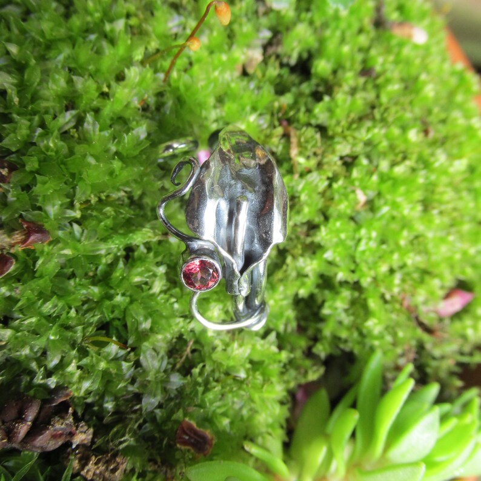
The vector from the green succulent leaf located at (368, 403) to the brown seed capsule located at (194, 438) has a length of 34 mm.
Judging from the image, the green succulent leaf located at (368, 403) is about 19 mm long.
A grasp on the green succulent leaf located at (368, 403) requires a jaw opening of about 4 mm.
